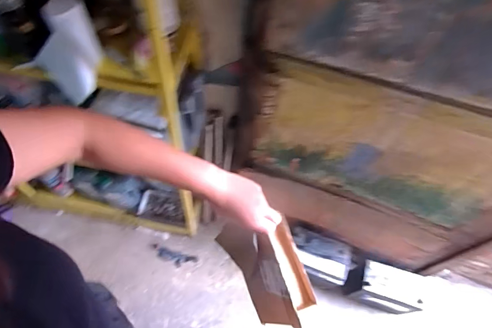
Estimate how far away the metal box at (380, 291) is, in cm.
134.5
